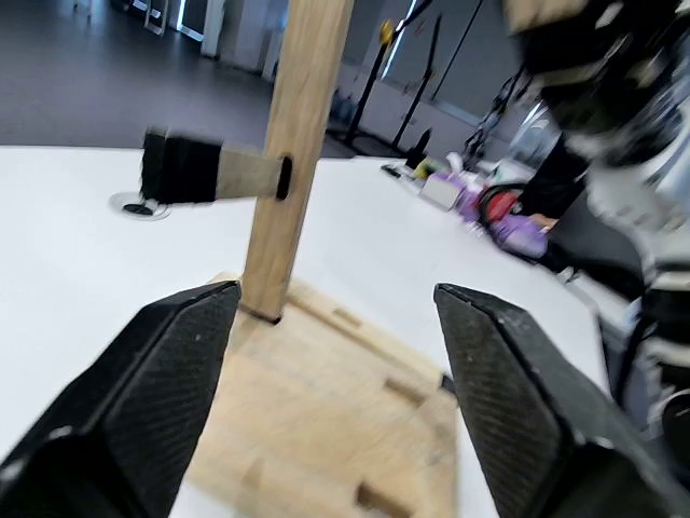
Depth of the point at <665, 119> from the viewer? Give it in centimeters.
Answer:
19.1 cm
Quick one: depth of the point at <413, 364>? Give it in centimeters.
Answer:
31.8 cm
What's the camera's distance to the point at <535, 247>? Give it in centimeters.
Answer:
77.8 cm
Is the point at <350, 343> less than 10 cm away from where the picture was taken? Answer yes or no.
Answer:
No
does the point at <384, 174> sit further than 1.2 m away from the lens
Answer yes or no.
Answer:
No
